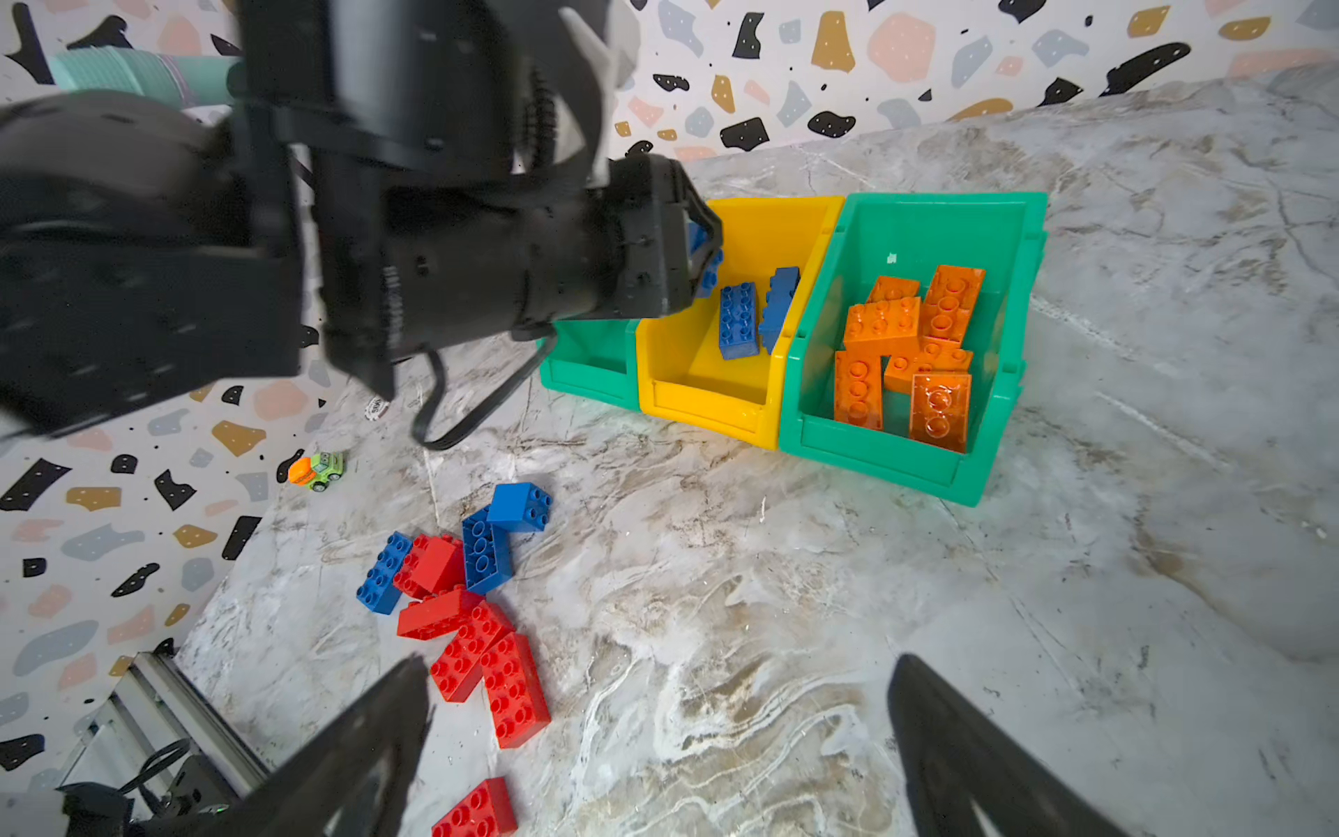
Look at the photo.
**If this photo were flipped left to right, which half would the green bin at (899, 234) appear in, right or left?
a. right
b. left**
b.

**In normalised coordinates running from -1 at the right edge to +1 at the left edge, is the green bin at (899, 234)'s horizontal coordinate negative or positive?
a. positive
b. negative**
b.

